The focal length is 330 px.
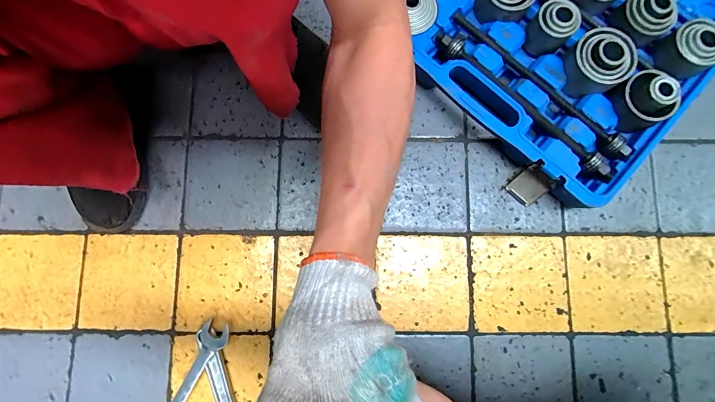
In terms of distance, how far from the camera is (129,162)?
418 millimetres

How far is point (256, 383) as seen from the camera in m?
0.49

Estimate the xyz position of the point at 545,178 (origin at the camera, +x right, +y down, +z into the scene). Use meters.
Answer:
(0.294, -0.035, 0.508)

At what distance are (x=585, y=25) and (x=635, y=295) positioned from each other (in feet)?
1.43

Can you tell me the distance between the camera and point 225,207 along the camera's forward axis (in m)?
0.54

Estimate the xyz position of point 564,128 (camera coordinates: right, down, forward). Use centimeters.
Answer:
(33.1, -11.6, 52.1)

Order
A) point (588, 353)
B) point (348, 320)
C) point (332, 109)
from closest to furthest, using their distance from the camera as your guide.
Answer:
point (348, 320), point (332, 109), point (588, 353)

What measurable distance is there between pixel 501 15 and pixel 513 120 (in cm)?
17.0

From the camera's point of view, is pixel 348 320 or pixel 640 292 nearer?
pixel 348 320

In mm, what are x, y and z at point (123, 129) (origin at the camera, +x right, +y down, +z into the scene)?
(-302, -92, 420)

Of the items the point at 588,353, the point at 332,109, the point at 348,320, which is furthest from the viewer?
the point at 588,353

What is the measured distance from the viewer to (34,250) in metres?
0.53

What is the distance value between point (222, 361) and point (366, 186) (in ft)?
1.33

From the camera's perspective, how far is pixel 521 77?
1.747 feet

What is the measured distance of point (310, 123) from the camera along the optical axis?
1.822ft

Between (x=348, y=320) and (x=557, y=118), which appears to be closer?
(x=348, y=320)

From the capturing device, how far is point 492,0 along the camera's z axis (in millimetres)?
524

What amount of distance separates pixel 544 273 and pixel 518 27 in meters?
0.40

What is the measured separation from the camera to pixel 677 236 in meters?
0.52

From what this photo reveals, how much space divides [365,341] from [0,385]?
66.1 cm

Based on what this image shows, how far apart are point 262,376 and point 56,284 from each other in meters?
0.36

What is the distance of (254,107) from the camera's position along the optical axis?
0.56 meters

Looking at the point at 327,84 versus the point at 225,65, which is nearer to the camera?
the point at 327,84
